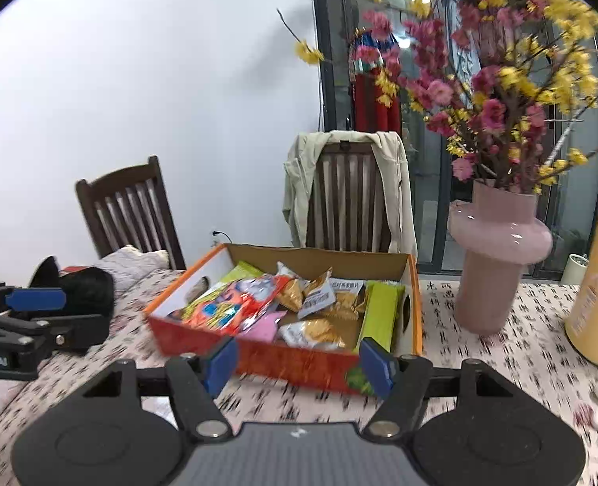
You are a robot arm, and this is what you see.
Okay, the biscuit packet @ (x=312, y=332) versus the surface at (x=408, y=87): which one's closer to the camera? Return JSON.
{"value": "surface at (x=408, y=87)"}

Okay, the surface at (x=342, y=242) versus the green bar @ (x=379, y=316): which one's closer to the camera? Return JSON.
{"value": "green bar @ (x=379, y=316)"}

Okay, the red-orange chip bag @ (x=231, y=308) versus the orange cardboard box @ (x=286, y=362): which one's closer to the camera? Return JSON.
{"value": "orange cardboard box"}

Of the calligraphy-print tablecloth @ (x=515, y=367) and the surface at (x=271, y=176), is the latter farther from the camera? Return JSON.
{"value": true}

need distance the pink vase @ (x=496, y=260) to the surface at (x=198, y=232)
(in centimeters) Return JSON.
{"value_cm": 133.1}

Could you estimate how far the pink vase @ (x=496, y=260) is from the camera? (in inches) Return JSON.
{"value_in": 11.6}

